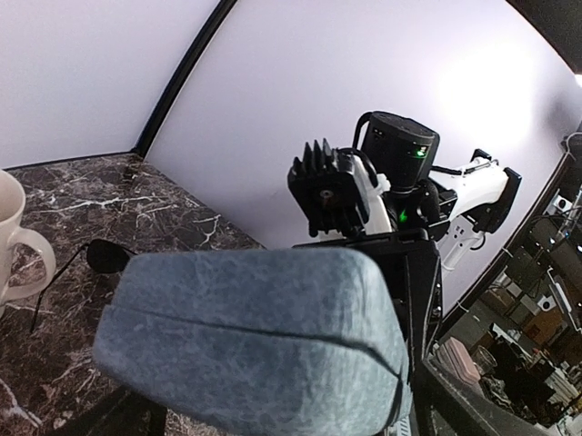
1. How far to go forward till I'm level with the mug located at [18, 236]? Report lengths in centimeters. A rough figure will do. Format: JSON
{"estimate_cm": 10}
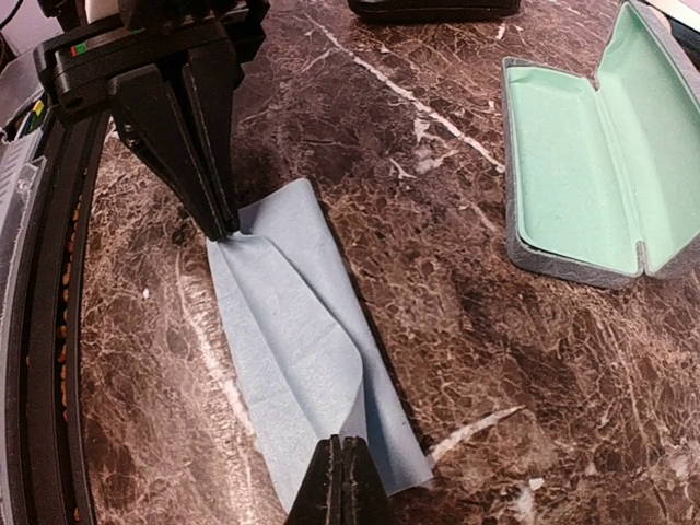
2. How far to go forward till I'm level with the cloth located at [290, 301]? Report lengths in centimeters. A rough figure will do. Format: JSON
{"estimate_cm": 7}
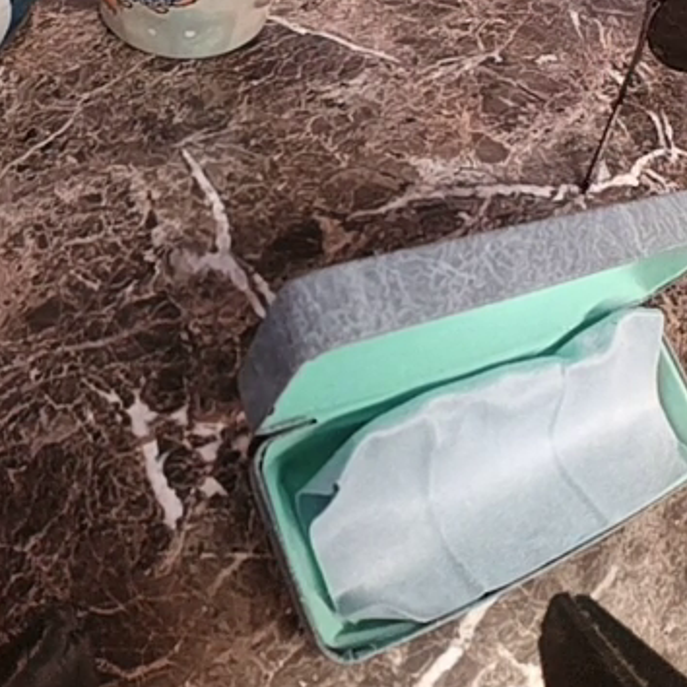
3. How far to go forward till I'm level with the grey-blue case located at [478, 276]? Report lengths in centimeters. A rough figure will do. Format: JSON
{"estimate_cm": 6}
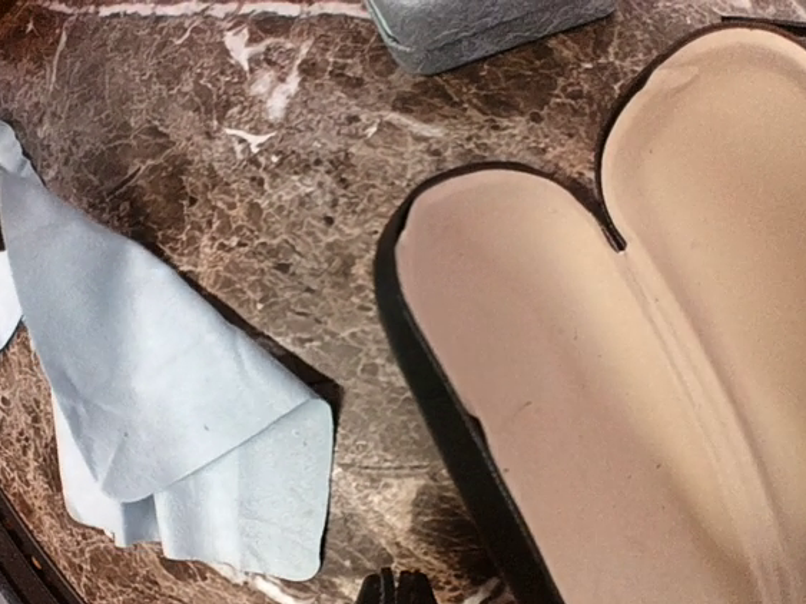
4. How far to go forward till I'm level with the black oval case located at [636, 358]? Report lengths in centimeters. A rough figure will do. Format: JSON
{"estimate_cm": 2}
